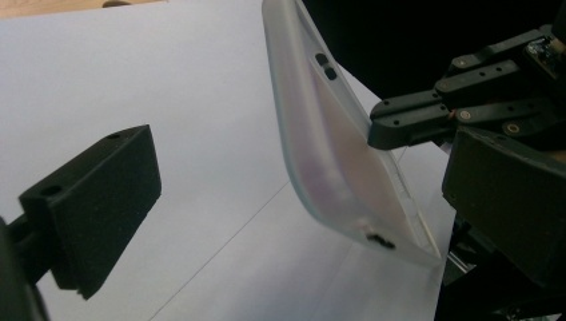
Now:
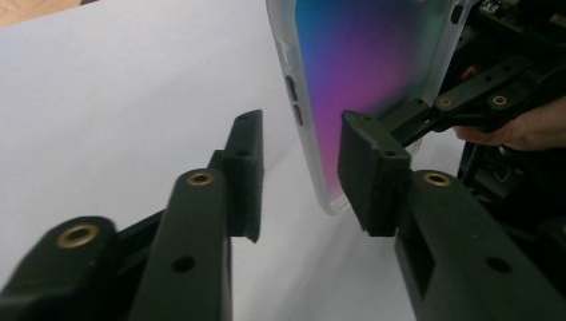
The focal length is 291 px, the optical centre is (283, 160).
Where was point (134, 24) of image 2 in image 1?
[155, 33]
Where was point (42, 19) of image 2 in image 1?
[63, 14]
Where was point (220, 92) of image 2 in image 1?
[234, 111]
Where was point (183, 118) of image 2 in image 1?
[195, 132]
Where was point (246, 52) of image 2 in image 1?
[261, 76]
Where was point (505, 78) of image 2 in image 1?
moved
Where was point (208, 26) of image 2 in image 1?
[227, 45]
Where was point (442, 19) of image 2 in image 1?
moved
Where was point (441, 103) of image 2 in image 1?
moved
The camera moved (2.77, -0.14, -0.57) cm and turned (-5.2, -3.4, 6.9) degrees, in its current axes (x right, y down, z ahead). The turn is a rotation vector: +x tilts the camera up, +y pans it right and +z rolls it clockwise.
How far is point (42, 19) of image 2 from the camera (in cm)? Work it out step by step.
Same point in image 1: (63, 14)
Lens distortion: small
Without the rotation = (63, 14) rotated by (5.2, 3.4, -6.9) degrees = (63, 14)
Shift in x = 63 - 42 = 21 px
Pixels from centre = 63 - 283 = -220 px
Depth = (focal length * move right - pixels from centre * move ahead) / shift = (291 * 2.77 - (-220) * (-0.57)) / 21 = (806.07 - 125.4) / 21 = 680.67 / 21 = 32.4 cm
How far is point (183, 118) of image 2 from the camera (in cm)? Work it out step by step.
Same point in image 1: (195, 132)
Lens distortion: small
Without the rotation = (195, 132) rotated by (5.2, 3.4, -6.9) degrees = (208, 116)
Shift in x = 208 - 183 = 25 px
Pixels from centre = 208 - 283 = -75 px
Depth = (focal length * move right - pixels from centre * move ahead) / shift = (291 * 2.77 - (-75) * (-0.57)) / 25 = (806.07 - 42.75) / 25 = 763.32 / 25 = 30.5 cm
